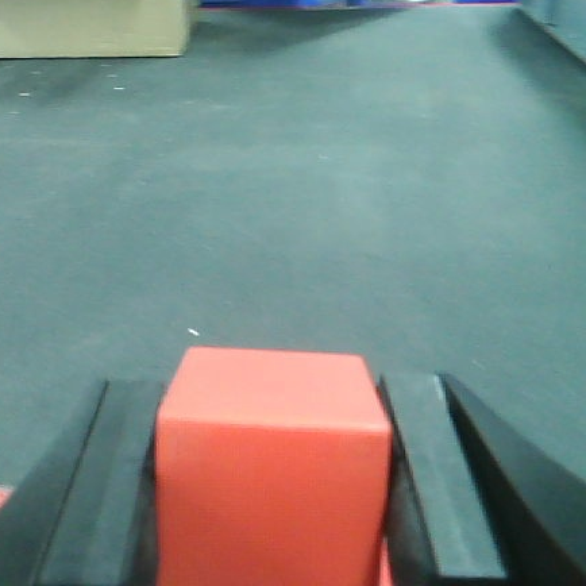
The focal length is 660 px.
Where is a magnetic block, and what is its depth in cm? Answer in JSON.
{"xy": [273, 440], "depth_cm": 9.0}
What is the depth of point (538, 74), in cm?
98.2
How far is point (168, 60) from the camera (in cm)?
115.5
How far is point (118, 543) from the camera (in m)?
0.072
